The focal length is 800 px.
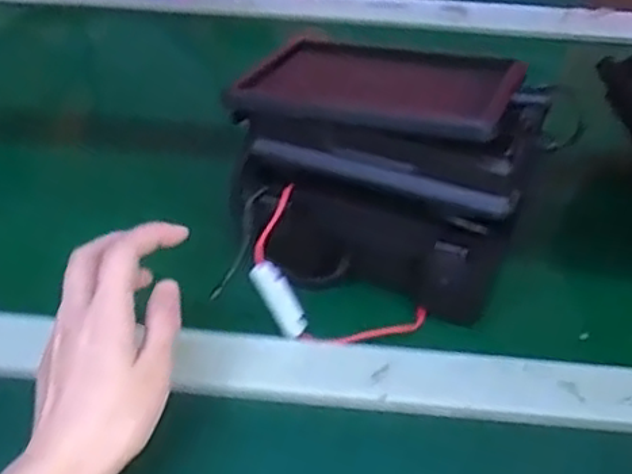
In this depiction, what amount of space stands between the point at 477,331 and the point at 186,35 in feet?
1.609

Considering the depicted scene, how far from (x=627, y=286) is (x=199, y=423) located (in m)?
0.349

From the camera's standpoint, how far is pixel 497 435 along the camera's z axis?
474 millimetres

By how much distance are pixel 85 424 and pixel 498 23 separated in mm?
590

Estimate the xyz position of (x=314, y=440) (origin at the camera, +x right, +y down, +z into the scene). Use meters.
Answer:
(-0.001, 0.118, 0.467)

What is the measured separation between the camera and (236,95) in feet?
1.567

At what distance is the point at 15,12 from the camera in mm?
881

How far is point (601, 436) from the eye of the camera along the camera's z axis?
1.555 ft

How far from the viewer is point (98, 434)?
386 mm

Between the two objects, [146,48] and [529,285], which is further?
[146,48]

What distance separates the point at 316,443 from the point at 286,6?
0.485 m

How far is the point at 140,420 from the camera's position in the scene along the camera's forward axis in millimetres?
402

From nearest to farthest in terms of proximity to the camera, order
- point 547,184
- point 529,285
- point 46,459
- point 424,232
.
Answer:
point 46,459 → point 424,232 → point 529,285 → point 547,184

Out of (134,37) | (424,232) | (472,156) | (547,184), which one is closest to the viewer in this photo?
(472,156)

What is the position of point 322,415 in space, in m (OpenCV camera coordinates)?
(0.004, 0.105, 0.474)

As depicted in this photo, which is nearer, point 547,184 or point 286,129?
point 286,129

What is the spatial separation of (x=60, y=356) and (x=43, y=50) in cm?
58.4

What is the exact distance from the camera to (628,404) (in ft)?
1.601

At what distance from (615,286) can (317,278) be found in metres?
0.240

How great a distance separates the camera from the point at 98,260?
17.03 inches

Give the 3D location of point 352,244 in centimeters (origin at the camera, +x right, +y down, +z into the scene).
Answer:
(2.4, 0.5, 53.4)

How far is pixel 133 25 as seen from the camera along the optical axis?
91.1 cm

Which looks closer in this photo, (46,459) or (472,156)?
(46,459)
